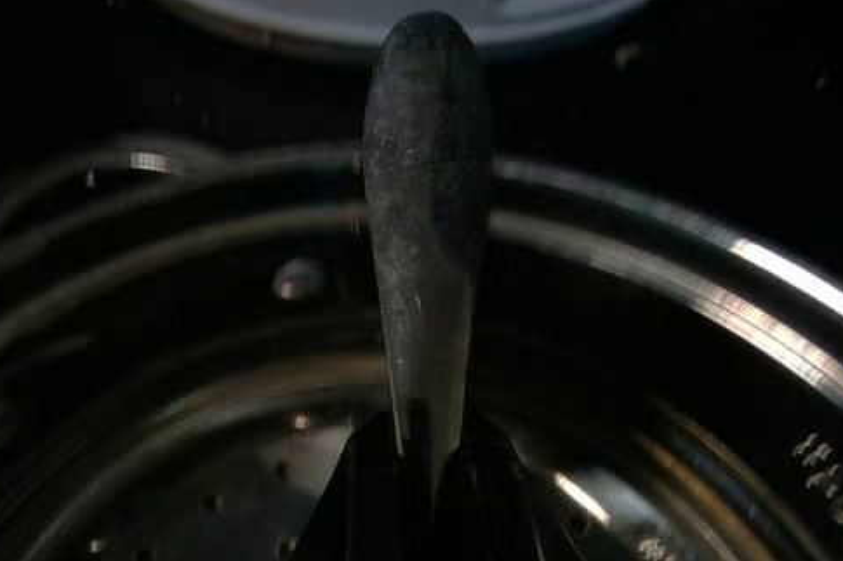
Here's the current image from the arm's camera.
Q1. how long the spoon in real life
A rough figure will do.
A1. Approximately 7 centimeters

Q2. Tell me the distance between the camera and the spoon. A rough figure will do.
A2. Approximately 10 centimeters

